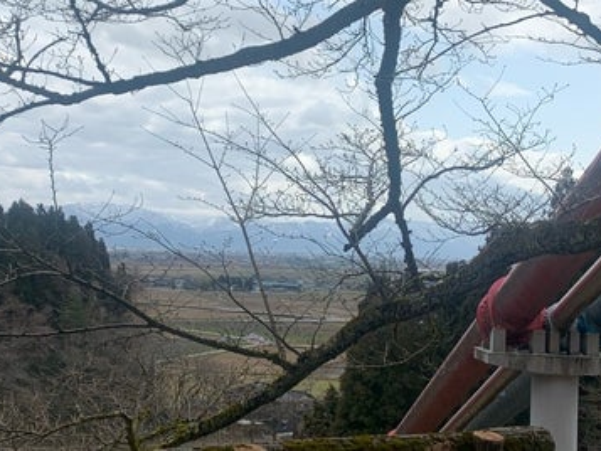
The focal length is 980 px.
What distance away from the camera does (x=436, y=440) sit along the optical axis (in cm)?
248

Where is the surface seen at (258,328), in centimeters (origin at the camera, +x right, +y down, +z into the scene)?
(-18, 44, 418)

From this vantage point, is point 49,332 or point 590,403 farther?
point 590,403

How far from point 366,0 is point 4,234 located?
1.74m

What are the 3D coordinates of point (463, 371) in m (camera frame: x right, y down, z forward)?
(0.99, 0.88, 5.95)

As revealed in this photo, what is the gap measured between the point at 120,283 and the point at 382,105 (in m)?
1.38

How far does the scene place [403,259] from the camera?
3.84 metres

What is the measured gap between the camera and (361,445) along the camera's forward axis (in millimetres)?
2328

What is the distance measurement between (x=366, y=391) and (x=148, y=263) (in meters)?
11.3

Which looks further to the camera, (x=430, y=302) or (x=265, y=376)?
(x=265, y=376)

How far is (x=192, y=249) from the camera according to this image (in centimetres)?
435

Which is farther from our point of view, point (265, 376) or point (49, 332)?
point (265, 376)

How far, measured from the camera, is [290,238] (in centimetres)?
407

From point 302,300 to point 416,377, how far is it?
35.8 ft

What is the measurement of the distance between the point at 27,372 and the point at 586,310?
21.1 ft

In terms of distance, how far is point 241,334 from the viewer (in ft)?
13.9

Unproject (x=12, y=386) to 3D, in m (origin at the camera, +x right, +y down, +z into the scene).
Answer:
(-3.10, 1.73, 10.41)

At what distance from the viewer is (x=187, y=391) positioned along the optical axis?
6.60 metres

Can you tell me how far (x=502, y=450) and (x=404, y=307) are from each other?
0.95 meters

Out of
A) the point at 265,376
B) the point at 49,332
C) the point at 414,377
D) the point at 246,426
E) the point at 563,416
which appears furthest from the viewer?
the point at 414,377

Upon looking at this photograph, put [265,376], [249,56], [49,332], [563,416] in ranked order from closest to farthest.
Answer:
1. [249,56]
2. [49,332]
3. [265,376]
4. [563,416]

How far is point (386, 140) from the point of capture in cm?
367

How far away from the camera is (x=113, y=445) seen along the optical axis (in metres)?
3.99
